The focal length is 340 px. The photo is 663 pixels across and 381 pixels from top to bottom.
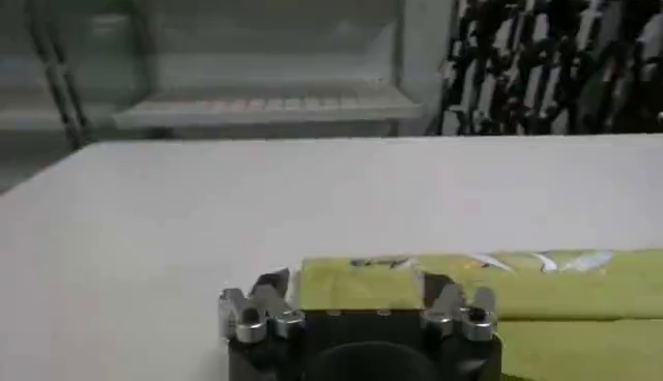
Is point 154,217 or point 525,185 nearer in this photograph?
point 154,217

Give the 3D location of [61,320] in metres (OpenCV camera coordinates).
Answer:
(-0.192, 0.089, 0.240)

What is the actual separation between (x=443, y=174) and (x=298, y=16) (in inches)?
39.63

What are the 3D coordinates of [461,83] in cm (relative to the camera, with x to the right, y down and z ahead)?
(45.5, -39.4, 120.2)

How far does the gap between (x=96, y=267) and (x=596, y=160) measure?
25.07 inches

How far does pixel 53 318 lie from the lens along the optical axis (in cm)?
24.2

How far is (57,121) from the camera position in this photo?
0.916 metres

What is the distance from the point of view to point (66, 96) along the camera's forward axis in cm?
83.1

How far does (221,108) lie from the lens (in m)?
1.016

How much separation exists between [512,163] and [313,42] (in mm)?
979

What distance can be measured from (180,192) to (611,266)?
0.446 meters

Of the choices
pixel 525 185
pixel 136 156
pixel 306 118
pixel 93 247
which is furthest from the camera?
pixel 306 118

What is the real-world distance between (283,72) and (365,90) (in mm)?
327

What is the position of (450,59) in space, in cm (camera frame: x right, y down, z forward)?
(30.3, -34.9, 87.8)

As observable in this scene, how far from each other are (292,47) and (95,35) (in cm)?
60.9

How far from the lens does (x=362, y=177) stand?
1.476 ft

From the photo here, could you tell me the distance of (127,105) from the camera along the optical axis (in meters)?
1.072

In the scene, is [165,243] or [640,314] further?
[165,243]

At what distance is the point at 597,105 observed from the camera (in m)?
1.303

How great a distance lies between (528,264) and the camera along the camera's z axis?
11.47 inches

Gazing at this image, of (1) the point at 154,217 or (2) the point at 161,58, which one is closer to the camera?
(1) the point at 154,217

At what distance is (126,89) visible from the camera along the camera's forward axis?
3.562 ft

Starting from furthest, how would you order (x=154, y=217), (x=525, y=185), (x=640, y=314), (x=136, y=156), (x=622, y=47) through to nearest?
(x=622, y=47), (x=136, y=156), (x=525, y=185), (x=154, y=217), (x=640, y=314)
